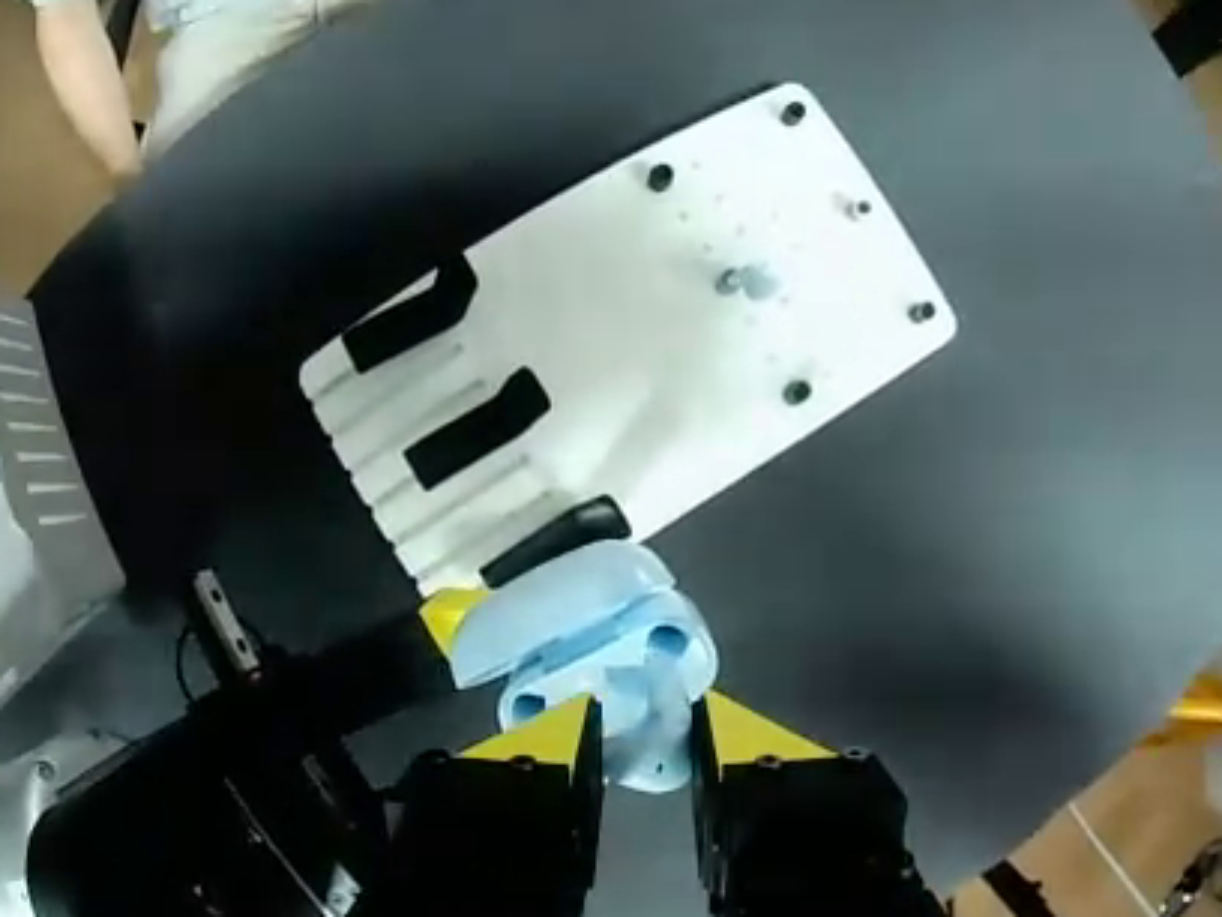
Q: Need depth of the board at (705, 373) from the camera.
[A] 29.0 centimetres [B] 132.1 centimetres [C] 61.8 centimetres [D] 13.6 centimetres
A: [A]
Q: How far away from the viewer does the case at (594, 630) sit?
[A] 17.6 centimetres [B] 6.3 centimetres [C] 12.5 centimetres [D] 8.8 centimetres
A: [C]
Q: I'm wondering how far the board at (705, 373) is from the case at (594, 630).
[A] 38.3 centimetres [B] 18.5 centimetres [C] 9.0 centimetres [D] 4.3 centimetres
A: [B]
Q: I need the width of the board at (705, 373).
[A] 3.7 centimetres [B] 7.6 centimetres [C] 1.8 centimetres [D] 15.9 centimetres
A: [D]
